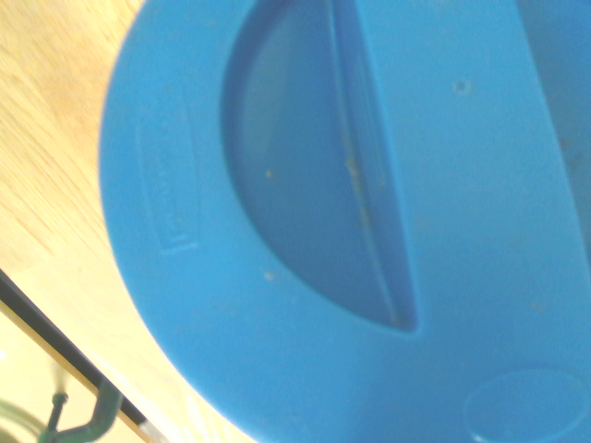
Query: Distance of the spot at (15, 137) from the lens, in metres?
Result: Approx. 0.346 metres
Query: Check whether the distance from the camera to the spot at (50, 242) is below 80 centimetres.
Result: Yes
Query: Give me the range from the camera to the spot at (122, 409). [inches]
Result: Approx. 29.2 inches
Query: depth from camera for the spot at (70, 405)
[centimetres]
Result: Approx. 72.0 centimetres
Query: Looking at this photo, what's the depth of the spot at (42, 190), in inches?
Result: Approx. 14.4 inches
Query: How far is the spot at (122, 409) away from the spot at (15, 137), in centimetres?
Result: Approx. 50.2 centimetres
